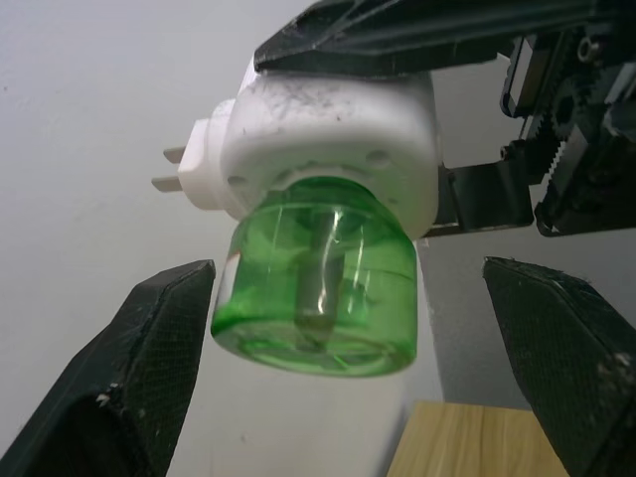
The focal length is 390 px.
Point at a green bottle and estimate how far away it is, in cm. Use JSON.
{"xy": [316, 298], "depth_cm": 7.6}
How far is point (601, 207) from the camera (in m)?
0.093
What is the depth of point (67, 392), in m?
0.057
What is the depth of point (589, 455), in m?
0.062
